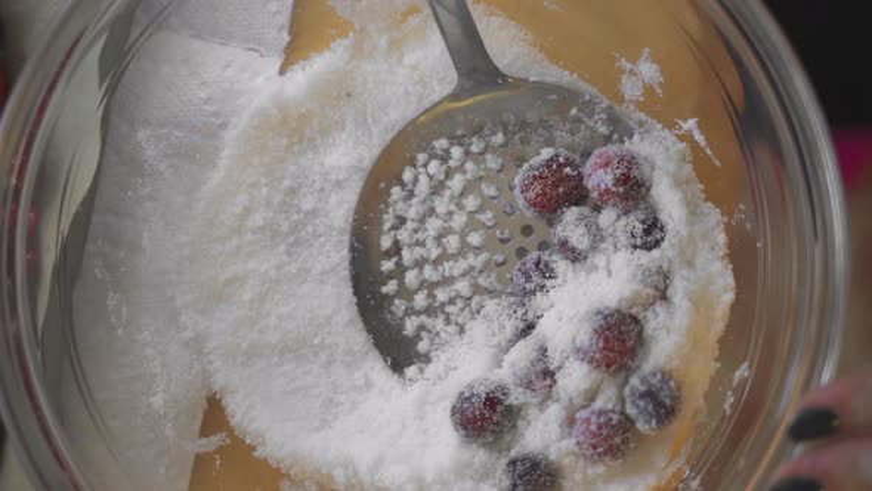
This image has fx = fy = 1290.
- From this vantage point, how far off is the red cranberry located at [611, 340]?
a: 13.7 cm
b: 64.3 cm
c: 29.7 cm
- c
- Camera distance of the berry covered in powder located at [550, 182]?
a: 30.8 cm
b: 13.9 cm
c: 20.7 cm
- a
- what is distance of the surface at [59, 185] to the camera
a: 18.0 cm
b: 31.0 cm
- b
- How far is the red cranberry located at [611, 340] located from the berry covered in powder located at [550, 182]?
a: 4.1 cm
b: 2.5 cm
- a
